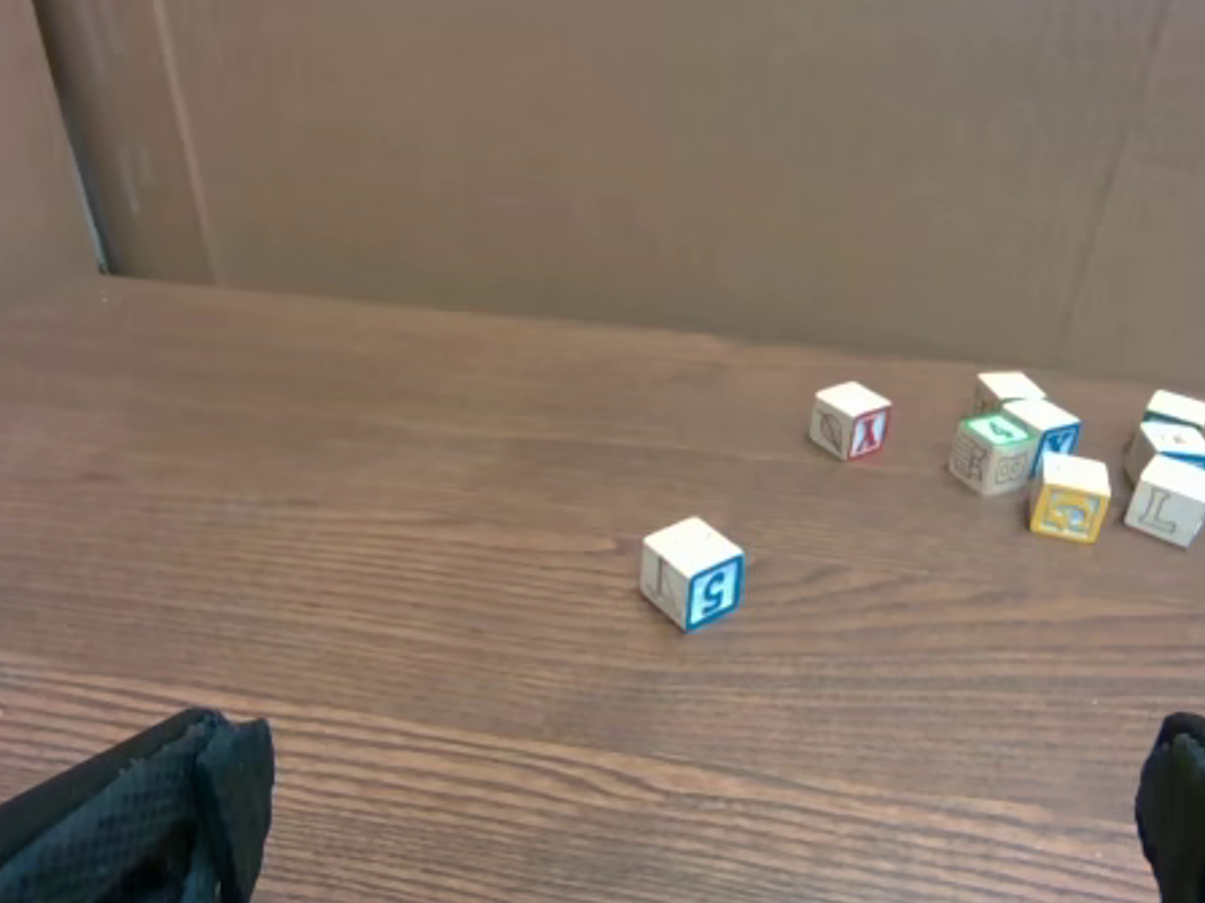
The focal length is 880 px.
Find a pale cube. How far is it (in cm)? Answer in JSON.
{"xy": [851, 412], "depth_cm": 46.6}
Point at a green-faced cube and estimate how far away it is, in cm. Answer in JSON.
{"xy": [996, 442], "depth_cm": 44.2}
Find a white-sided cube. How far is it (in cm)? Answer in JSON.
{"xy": [689, 560], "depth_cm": 34.8}
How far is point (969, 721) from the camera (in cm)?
32.2
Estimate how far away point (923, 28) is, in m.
0.512
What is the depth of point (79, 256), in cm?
69.7
